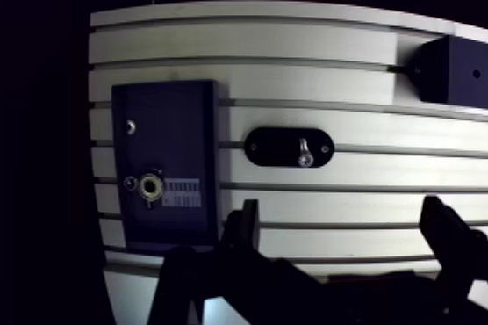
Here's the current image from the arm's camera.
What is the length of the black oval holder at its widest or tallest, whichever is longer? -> 4.2 inches
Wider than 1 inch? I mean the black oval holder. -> yes
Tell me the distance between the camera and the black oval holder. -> 15.2 inches
